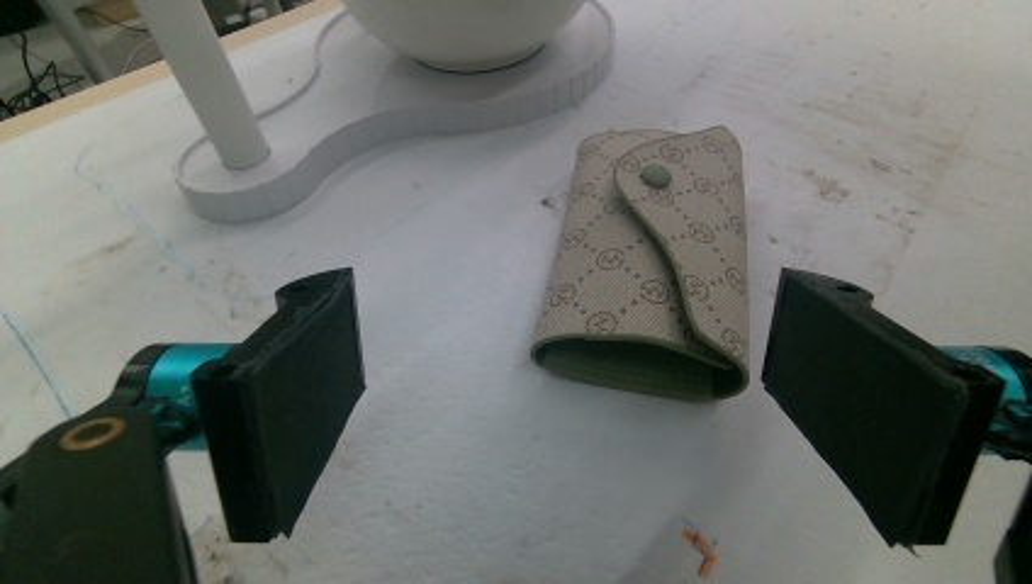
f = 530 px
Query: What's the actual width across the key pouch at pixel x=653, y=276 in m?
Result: 0.059
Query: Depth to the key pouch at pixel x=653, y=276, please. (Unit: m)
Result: 0.155
